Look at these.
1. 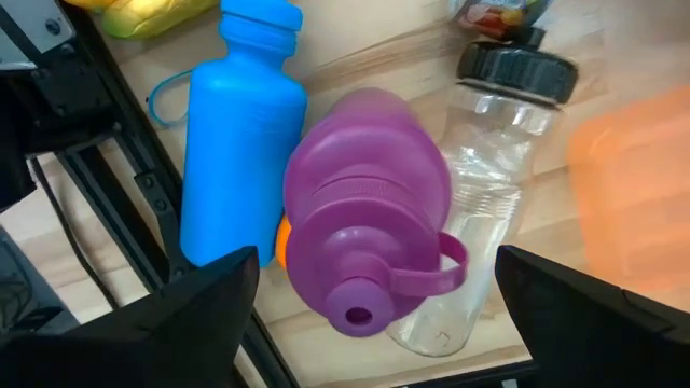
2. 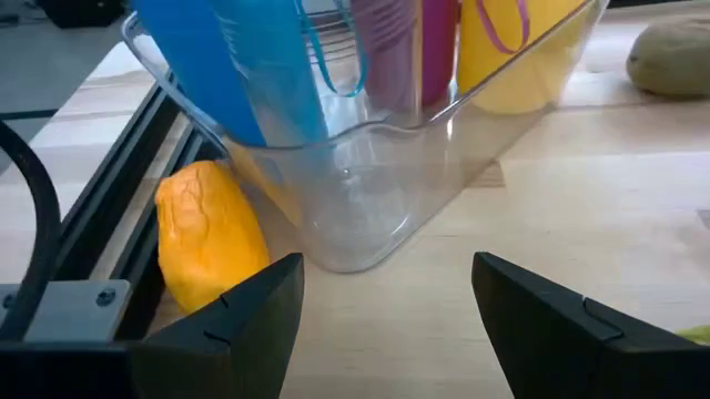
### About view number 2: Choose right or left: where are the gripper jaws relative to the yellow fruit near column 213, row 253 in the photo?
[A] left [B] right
[B] right

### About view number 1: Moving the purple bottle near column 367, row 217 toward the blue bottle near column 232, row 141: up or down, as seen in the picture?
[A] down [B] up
[B] up

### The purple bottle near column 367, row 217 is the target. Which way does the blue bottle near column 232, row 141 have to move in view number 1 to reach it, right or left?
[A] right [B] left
[A] right

